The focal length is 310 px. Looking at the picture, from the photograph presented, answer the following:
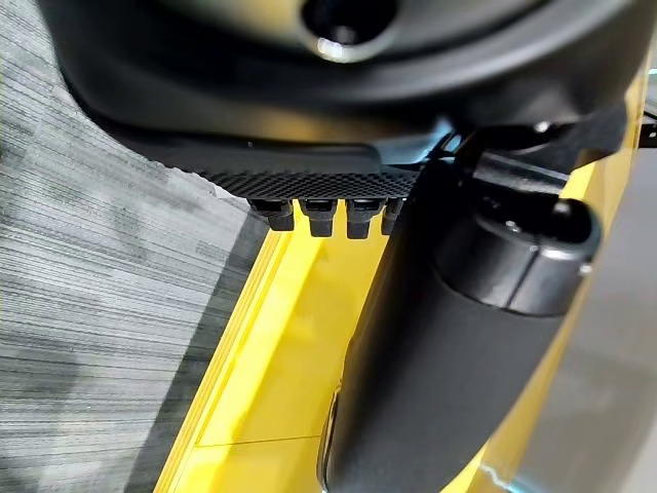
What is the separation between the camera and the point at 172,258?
64.9 centimetres

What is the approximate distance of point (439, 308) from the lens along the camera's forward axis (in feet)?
0.21

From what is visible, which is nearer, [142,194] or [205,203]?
[142,194]

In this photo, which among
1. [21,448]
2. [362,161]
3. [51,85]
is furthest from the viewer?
[21,448]

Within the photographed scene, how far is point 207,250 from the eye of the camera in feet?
2.29

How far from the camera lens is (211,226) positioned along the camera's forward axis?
690 mm

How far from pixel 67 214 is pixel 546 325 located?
26.54 inches

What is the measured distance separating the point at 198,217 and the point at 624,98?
0.71 m

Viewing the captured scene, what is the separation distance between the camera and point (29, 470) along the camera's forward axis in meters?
0.56

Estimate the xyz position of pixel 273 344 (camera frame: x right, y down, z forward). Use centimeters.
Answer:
(-14.1, 16.6, 62.3)

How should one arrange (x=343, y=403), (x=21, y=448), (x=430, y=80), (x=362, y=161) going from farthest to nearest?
(x=21, y=448) → (x=343, y=403) → (x=362, y=161) → (x=430, y=80)

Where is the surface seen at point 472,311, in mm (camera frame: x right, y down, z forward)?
(25, 10, 62)

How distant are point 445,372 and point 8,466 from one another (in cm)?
84.8

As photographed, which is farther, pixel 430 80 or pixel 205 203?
pixel 205 203

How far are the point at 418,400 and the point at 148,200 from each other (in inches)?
25.75

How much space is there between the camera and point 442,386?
74 millimetres

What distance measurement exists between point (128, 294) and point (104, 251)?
0.10 m

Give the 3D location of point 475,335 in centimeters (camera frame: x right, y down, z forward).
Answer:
(2.7, 1.5, 6.4)

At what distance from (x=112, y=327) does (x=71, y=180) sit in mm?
277

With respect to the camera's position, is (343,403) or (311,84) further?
(343,403)

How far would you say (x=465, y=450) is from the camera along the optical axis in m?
0.09

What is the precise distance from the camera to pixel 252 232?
2.504 ft

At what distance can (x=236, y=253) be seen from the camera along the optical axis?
2.463 ft
